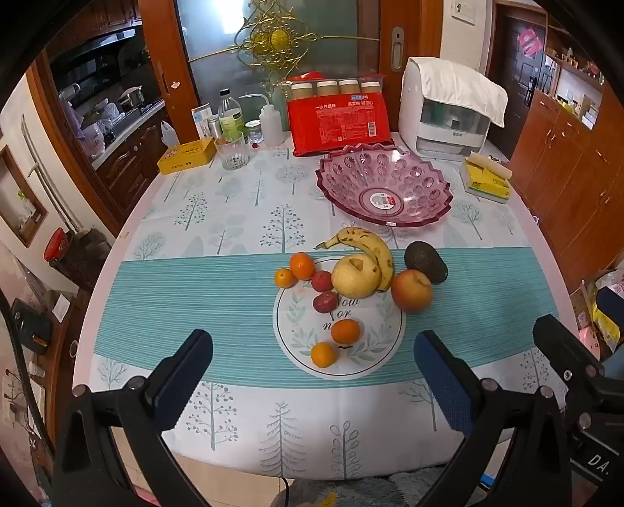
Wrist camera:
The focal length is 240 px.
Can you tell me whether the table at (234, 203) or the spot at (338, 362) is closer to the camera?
The spot at (338, 362)
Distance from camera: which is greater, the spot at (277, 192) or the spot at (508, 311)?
The spot at (277, 192)
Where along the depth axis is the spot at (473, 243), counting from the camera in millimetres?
416 millimeters
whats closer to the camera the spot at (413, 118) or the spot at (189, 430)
The spot at (189, 430)
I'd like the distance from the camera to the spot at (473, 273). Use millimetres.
377 millimeters
